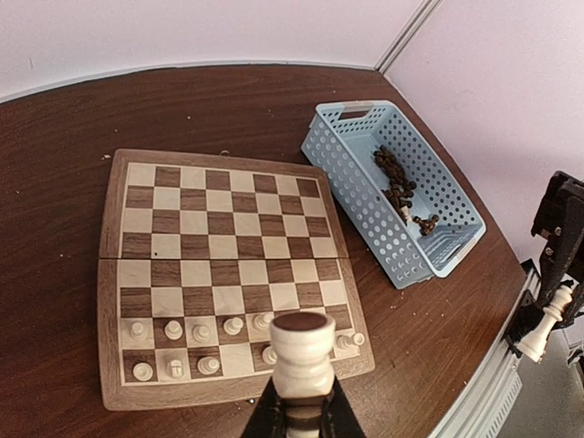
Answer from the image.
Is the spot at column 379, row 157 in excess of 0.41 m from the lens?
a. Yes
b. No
a.
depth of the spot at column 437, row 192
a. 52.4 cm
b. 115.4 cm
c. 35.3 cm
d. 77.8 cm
a.
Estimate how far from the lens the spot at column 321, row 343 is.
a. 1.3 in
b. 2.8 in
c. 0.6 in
b.
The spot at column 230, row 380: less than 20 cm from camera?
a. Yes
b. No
b.
